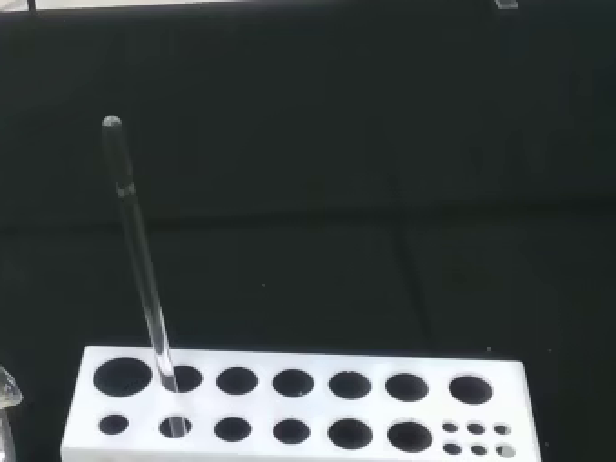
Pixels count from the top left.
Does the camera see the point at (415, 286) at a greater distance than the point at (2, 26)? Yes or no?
no
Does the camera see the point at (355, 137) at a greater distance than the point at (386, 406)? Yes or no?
yes
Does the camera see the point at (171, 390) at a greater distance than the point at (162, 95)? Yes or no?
no
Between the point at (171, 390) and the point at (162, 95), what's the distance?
43.2 centimeters
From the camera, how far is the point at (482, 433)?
53.9 centimeters
